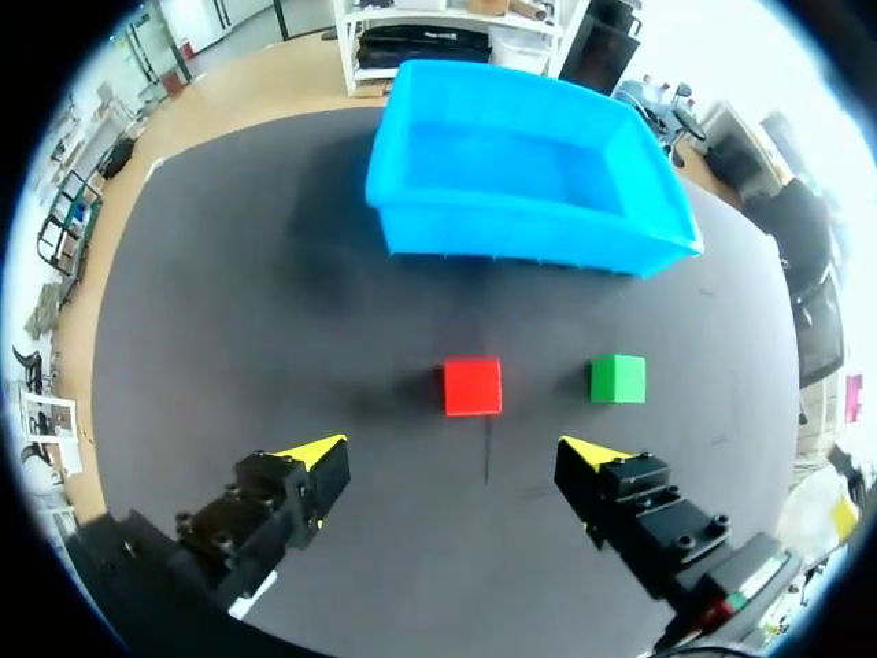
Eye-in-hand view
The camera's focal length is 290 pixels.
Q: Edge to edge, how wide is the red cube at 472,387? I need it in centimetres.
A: It's about 3.2 centimetres across.
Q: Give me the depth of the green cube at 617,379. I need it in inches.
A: Close to 6.3 inches.
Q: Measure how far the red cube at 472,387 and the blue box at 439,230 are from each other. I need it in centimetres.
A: About 9.1 centimetres.
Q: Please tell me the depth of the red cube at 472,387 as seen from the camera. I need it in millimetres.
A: Estimated at 151 millimetres.
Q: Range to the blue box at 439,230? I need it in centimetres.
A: Maybe 16.2 centimetres.
